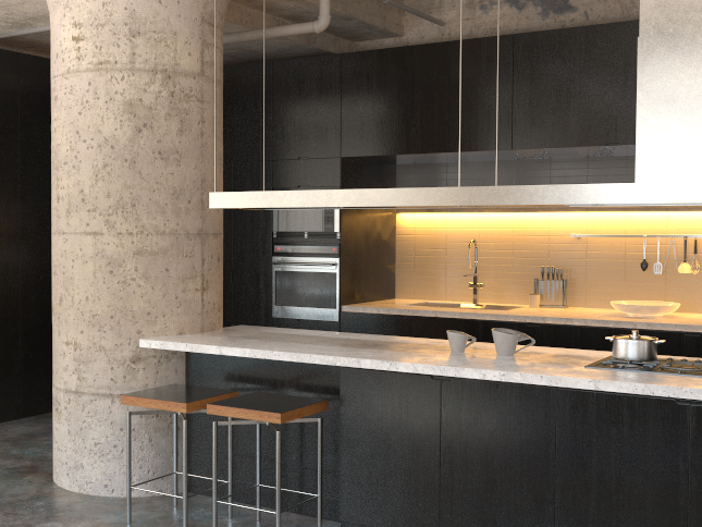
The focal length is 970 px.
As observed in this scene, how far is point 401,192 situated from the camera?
15.9 ft

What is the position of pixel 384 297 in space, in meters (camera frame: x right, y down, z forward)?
(0.30, 0.31, 8.68)

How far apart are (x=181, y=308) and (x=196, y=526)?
1.30 m

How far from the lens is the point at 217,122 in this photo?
5.94 m

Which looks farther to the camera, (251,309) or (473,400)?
(251,309)

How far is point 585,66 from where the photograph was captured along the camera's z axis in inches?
274

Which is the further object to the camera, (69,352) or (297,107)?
(297,107)

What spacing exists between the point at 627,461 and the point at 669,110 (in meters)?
1.51

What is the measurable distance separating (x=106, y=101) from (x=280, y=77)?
9.43 ft

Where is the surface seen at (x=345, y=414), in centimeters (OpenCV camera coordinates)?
(-3, 75, 480)

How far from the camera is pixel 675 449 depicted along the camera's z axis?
4.04 metres

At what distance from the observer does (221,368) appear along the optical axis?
559 cm

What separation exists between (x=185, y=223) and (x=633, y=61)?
332cm

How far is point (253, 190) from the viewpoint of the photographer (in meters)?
8.38

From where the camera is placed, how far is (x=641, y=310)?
7.18 meters

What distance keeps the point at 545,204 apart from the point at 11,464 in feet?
13.1

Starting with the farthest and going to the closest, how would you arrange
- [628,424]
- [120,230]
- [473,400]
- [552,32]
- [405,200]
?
[552,32]
[120,230]
[405,200]
[473,400]
[628,424]

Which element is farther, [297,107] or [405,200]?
[297,107]

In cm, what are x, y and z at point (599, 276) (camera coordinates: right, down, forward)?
(199, 10, 796)

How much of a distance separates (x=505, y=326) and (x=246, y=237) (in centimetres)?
246

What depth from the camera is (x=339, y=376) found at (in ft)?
17.1

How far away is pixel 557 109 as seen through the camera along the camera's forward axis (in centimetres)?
705

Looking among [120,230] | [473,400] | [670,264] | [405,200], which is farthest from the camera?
[670,264]
